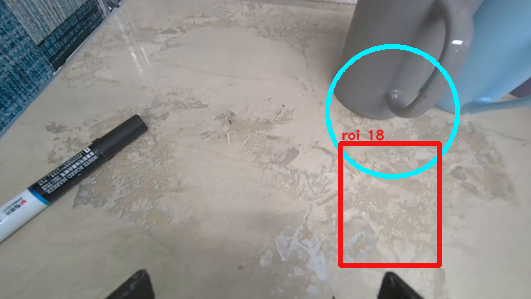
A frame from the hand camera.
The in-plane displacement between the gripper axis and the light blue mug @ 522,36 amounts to 181 millimetres right and 83 millimetres up.
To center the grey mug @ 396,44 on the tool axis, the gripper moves 96 millimetres right and 79 millimetres up.
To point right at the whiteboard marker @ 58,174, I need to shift 141 millimetres left and 4 millimetres up.
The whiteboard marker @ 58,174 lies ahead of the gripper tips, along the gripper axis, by 75 millimetres.
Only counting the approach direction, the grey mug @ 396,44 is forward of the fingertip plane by 119 millimetres.
